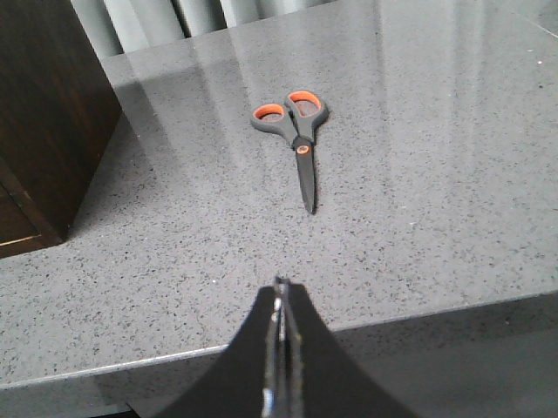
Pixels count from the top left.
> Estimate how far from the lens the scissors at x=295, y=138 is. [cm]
40.2 cm
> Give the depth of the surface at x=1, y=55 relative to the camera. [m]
0.328 m
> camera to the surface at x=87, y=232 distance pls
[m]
0.366 m
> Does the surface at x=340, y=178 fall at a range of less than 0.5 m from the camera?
Yes
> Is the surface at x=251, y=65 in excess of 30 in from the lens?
No
